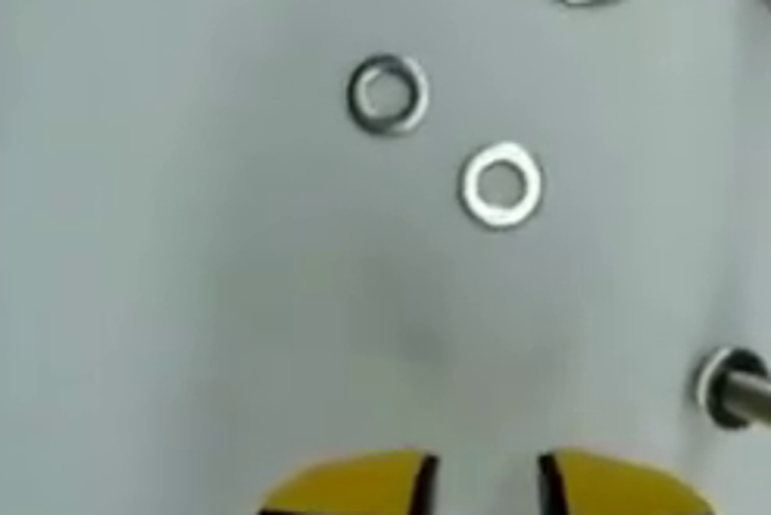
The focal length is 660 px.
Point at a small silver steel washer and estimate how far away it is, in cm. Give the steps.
Location: (500, 213)
Opposite edges: (464, 205), (539, 168)
Apparent size = √((539 - 464)² + (205 - 168)²) = 84 px
Real size ≈ 1.9 cm
Distance = focal length · real size / apparent size = 660 · 1.9 / 84 = 14.9 cm
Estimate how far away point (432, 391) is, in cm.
14.3
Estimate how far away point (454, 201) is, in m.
0.150
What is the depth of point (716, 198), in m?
0.151
